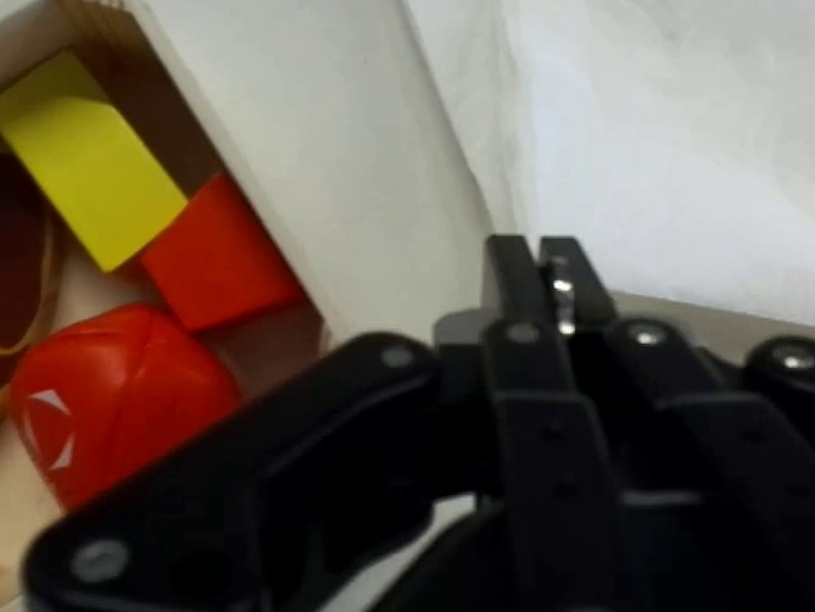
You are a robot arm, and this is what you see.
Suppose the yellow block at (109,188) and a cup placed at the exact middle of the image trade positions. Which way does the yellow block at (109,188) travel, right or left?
right
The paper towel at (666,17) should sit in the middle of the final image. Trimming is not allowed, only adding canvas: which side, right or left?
right
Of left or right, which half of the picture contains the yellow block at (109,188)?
left
